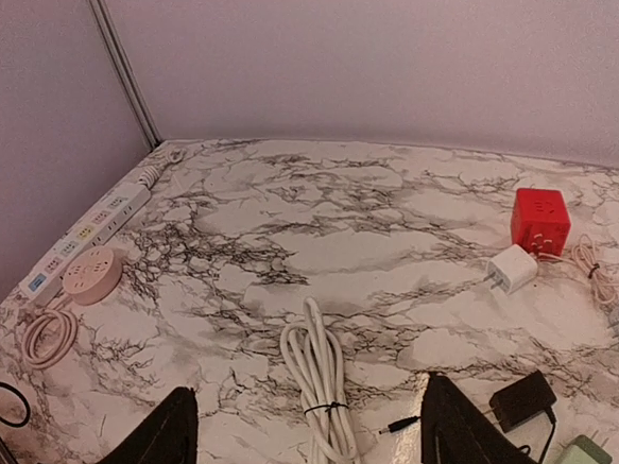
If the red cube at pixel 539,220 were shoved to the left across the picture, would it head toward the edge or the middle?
The middle
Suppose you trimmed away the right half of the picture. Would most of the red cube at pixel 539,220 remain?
No
